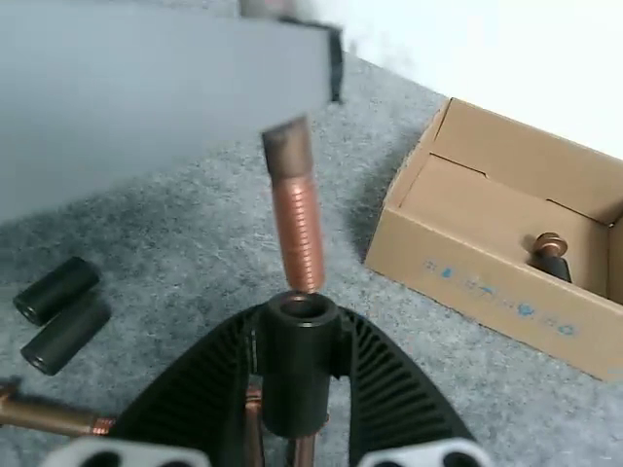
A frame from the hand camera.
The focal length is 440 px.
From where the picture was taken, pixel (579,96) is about 37.8 centimetres away.
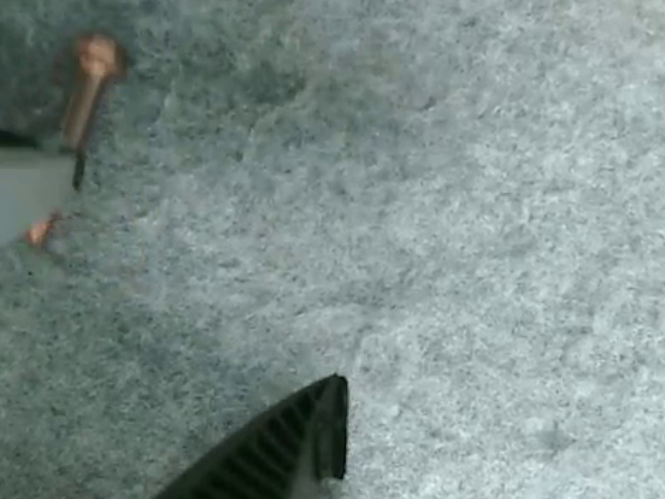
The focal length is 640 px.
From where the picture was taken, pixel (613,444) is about 23.0 centimetres away.
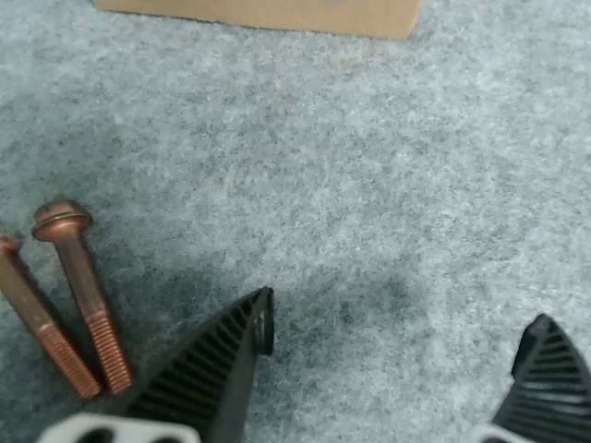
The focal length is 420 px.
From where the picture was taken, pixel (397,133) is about 17.4 centimetres away.
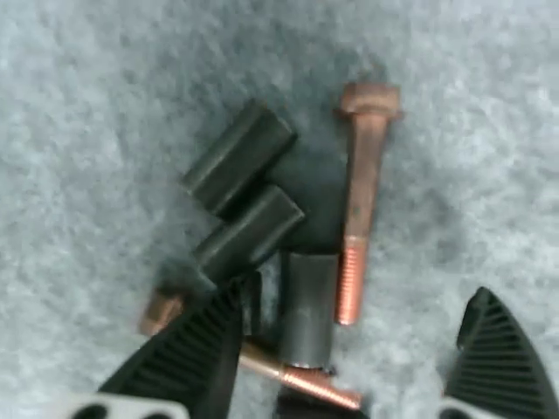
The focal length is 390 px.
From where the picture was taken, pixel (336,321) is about 12.6 centimetres away.
